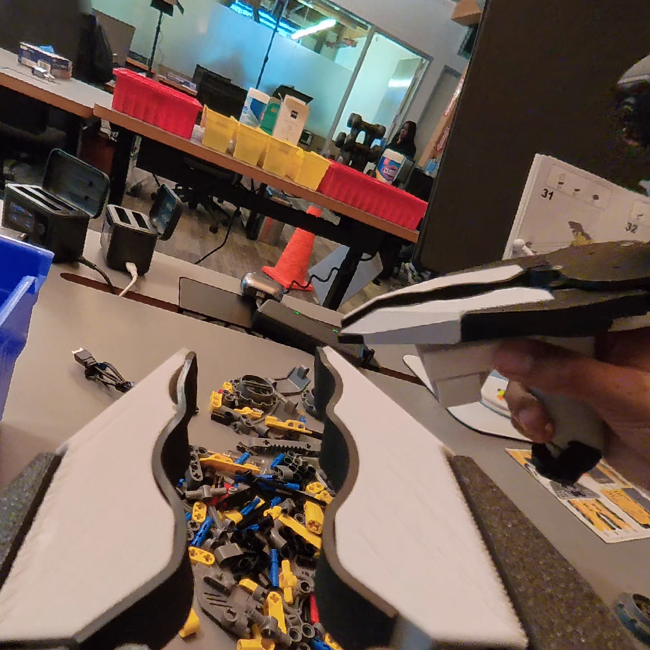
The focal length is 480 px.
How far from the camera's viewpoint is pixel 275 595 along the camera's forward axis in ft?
0.705

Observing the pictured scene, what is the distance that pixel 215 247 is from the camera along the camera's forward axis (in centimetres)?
359.7

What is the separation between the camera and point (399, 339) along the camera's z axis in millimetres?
255

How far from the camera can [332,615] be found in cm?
6.9

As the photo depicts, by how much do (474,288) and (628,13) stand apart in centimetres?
37.0

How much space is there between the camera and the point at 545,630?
0.203 ft

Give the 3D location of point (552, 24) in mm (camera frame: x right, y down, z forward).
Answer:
(184, -241, 477)

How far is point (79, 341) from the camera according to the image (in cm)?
35.6

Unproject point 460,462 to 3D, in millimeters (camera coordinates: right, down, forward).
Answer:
(26, 28, 94)

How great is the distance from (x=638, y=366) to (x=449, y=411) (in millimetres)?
313

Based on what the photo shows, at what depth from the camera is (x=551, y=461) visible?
0.286 meters

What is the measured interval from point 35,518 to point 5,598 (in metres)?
0.015

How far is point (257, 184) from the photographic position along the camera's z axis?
1927mm

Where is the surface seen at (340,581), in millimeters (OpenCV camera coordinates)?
(2, 38, 66)

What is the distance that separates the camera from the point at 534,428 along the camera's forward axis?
0.896 feet
